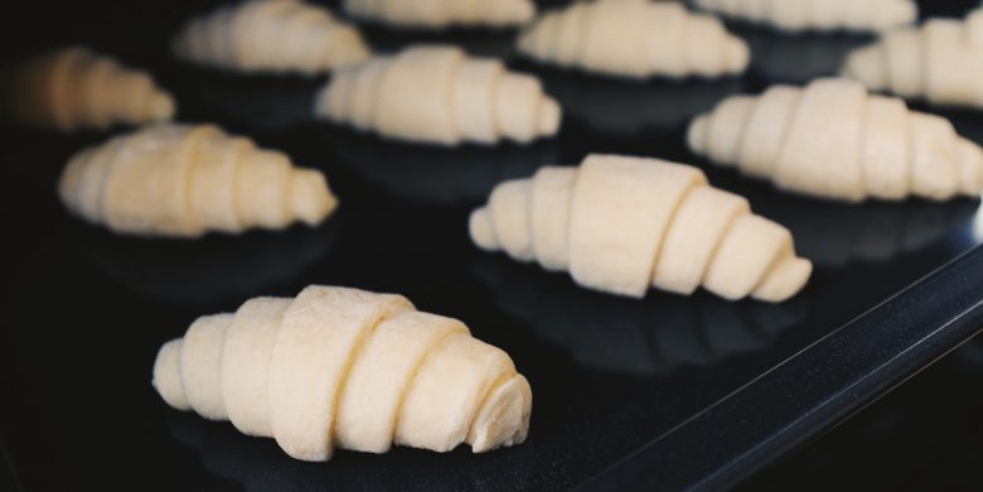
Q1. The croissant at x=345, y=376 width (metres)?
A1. Probably around 0.055 metres.

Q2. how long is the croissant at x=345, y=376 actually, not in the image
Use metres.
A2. About 0.120 metres, I think.

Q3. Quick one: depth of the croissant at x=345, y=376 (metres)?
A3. The croissant at x=345, y=376 sits about 0.441 metres away.

